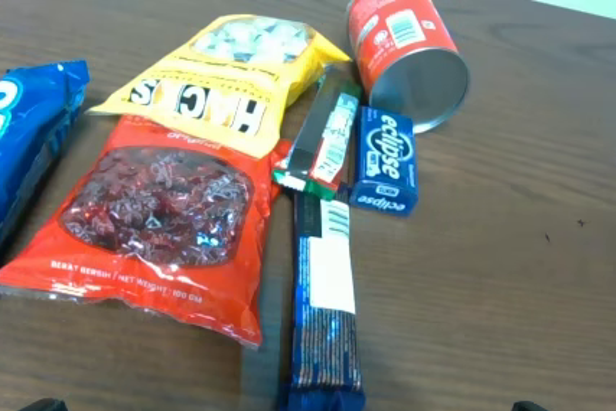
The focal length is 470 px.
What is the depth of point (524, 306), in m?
0.271
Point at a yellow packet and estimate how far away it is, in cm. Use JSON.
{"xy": [220, 87], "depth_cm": 28.0}
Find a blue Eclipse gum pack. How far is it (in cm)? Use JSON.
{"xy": [384, 193], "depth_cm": 27.9}
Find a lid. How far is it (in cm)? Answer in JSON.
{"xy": [421, 85], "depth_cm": 31.5}
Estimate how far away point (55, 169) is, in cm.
26.3
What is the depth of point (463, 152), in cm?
34.6
